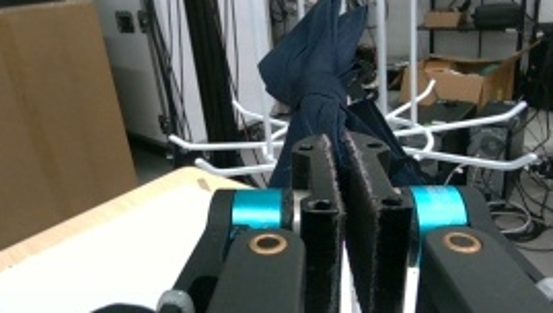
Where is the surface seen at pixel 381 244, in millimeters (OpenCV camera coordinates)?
(19, 16, 81)

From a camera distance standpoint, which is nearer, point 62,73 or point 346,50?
point 346,50

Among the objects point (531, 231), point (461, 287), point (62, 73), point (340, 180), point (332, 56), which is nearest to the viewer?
point (461, 287)

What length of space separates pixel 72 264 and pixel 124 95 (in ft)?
7.133

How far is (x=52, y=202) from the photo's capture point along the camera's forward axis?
77.21 inches

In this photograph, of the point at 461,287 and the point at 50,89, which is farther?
the point at 50,89

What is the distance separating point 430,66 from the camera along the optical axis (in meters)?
2.724

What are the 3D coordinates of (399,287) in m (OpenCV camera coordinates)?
(0.023, 0.025, 0.084)

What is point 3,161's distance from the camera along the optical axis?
1789mm

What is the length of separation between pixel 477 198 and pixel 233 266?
4.9cm

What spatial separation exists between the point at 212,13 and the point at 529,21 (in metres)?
2.172

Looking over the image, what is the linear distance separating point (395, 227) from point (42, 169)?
2087 mm

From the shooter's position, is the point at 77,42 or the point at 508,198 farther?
the point at 77,42

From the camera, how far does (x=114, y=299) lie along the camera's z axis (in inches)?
18.73

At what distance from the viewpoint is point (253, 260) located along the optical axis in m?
0.066

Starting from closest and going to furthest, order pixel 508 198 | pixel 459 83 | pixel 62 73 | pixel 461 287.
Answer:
pixel 461 287 < pixel 508 198 < pixel 62 73 < pixel 459 83

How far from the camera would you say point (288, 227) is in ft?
0.273

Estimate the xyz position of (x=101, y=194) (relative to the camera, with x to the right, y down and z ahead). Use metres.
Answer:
(-0.820, 0.179, 2.126)

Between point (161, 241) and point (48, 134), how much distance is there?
157.0 cm

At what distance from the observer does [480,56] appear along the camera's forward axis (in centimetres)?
292.7

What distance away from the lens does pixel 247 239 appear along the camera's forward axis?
0.232ft

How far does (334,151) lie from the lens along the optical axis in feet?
0.373

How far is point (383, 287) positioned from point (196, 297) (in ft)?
0.115
